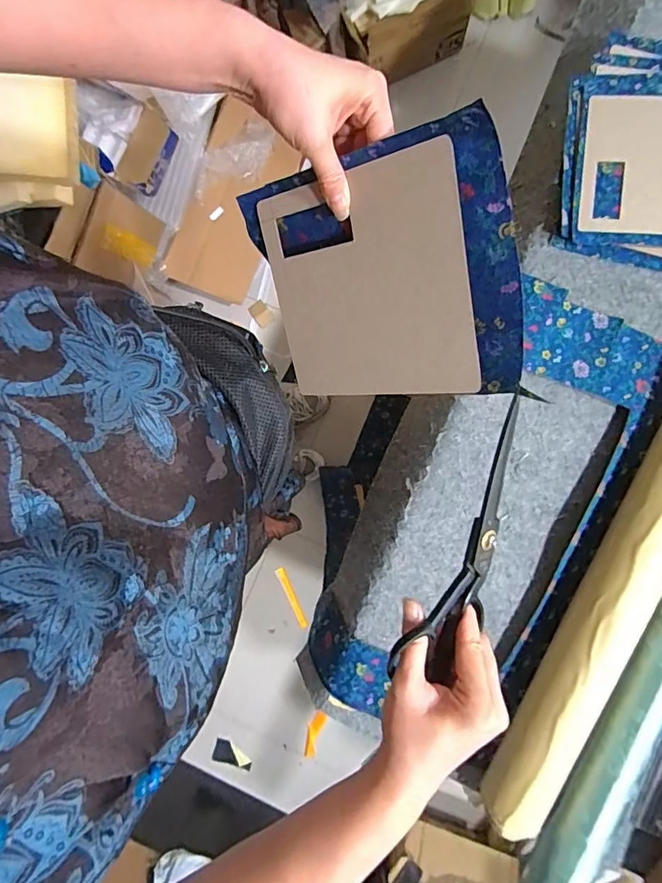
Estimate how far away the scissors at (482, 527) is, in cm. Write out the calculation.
Edges: (529, 390), (390, 679)
Physical size parallel to the image plane: about 24.0 cm
Size in the image = sqrt((529 - 390)^2 + (679 - 390)^2) = 321 px
Focal length: about 480 px
Distance from the camera = focal length * physical size / size in the image = 480 * 24.0 / 321 = 35.9 cm
